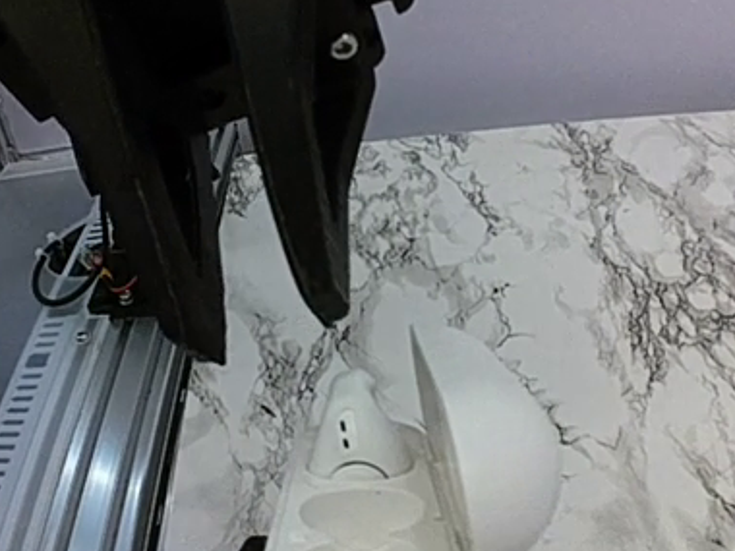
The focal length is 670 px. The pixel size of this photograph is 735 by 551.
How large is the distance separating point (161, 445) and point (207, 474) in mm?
40

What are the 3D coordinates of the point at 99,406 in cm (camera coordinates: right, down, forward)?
(-17.7, 8.9, 41.5)

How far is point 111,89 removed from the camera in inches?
4.05

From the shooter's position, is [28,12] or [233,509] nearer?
[28,12]

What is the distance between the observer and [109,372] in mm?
440

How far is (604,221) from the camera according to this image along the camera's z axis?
53.0cm

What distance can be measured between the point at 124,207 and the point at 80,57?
0.029 metres

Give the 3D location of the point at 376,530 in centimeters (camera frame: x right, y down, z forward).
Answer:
(0.1, 3.1, 7.7)

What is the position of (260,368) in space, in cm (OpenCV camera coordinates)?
(-7.1, 6.2, 43.5)

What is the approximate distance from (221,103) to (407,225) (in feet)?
1.304

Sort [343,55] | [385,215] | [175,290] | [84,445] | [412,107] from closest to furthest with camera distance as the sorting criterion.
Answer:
[175,290] → [343,55] → [84,445] → [385,215] → [412,107]

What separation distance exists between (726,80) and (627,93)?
14.0 centimetres

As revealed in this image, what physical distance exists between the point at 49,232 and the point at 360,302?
314 millimetres

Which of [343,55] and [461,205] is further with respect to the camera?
[461,205]

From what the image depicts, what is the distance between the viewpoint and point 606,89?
71.4 cm

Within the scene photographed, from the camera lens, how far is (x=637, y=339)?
0.422 metres

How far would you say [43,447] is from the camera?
15.29 inches

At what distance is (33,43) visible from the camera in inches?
4.11

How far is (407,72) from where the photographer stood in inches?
27.18

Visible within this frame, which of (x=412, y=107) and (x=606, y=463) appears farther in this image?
(x=412, y=107)

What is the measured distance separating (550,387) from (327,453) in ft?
1.071

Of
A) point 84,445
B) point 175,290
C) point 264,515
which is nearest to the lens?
point 175,290

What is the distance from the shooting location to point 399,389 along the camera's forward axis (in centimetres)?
40.9
